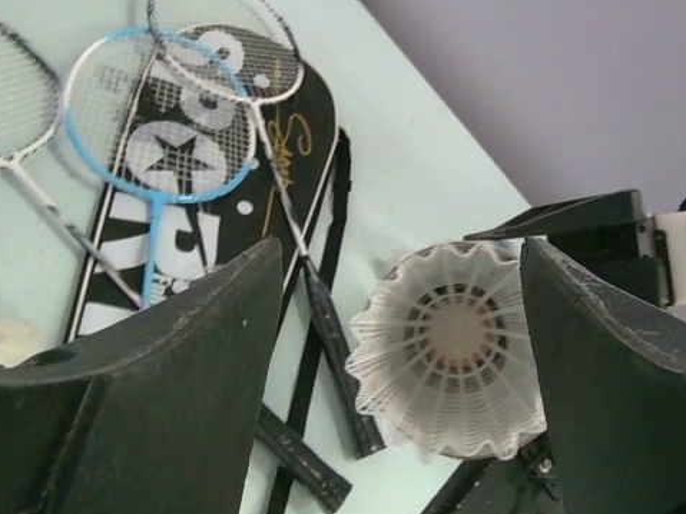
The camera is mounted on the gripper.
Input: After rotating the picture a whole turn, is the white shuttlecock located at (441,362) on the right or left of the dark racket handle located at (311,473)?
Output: right
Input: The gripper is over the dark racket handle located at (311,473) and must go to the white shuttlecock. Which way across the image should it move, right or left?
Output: right
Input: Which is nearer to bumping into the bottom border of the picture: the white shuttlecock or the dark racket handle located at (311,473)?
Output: the dark racket handle
